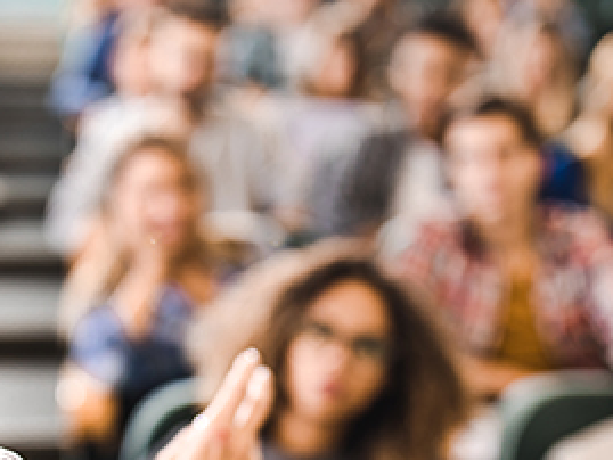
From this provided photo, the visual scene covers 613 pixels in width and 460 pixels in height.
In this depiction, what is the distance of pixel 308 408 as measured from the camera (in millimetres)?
1532

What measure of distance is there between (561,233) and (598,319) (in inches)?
8.4

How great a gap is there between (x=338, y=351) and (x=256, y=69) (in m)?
3.26

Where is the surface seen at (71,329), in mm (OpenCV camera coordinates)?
(-500, 211, 2185)

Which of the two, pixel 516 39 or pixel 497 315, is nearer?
pixel 497 315

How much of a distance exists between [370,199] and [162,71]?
72cm

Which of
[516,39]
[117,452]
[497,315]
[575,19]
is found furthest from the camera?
[575,19]

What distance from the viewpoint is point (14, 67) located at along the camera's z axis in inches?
251

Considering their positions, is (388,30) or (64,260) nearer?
(64,260)

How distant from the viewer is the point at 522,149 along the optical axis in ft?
7.94

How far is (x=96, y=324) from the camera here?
206 cm

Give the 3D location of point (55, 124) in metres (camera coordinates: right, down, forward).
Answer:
(-1.19, -0.50, 4.87)

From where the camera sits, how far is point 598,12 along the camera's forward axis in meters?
6.23

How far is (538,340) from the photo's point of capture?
235cm

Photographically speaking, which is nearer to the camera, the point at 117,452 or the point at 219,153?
the point at 117,452

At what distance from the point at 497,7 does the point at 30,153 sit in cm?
232

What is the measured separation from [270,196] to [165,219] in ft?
3.67

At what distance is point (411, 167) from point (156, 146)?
1.07 m

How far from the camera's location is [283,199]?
328 centimetres

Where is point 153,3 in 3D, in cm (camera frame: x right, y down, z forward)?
(-69, -102, 464)

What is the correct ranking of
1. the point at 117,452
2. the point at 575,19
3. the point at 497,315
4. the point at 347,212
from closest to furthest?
the point at 117,452, the point at 497,315, the point at 347,212, the point at 575,19

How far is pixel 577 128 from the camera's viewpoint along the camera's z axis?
353 centimetres

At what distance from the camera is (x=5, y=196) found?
12.9ft
